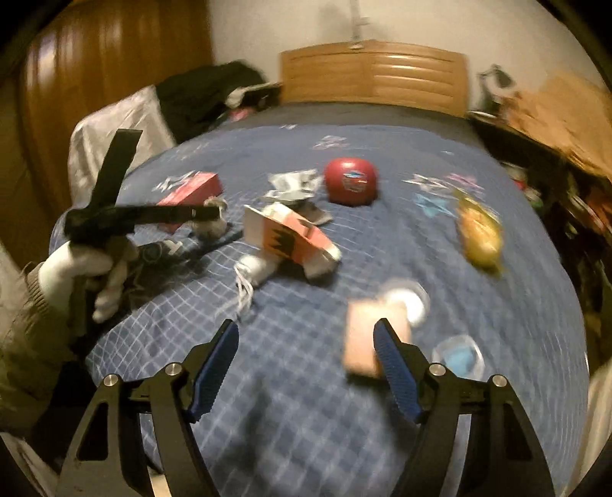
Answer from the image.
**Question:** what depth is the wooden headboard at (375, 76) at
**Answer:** Approx. 1234mm

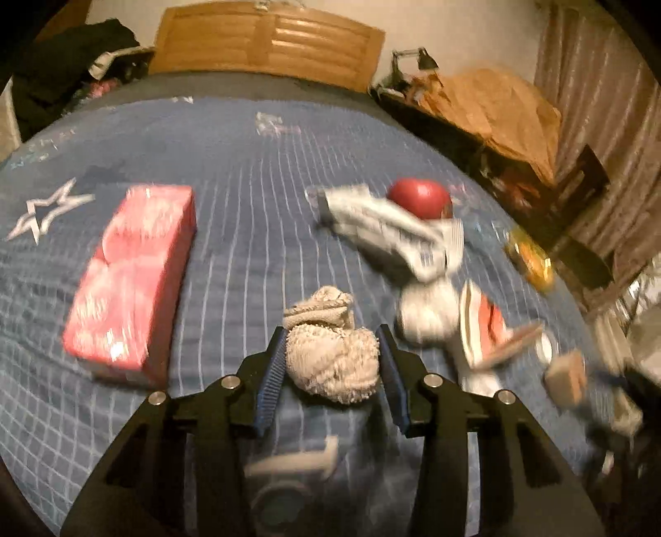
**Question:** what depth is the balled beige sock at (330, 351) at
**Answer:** Approx. 95mm

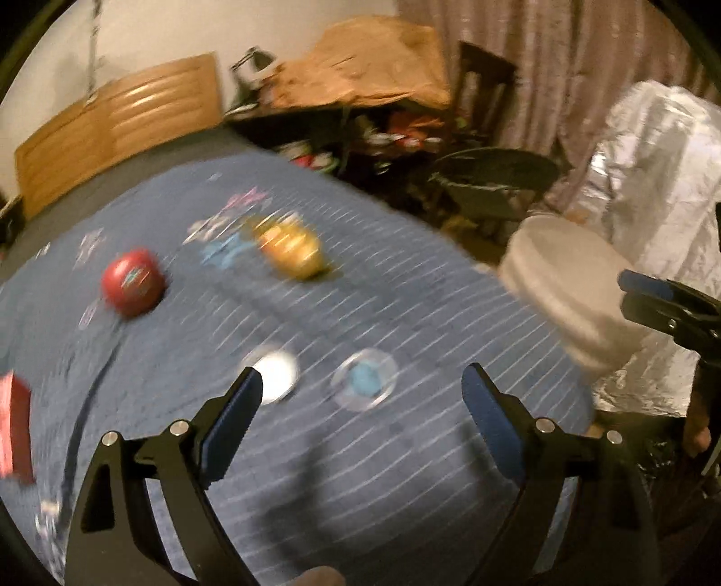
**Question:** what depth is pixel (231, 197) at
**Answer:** Approx. 408mm

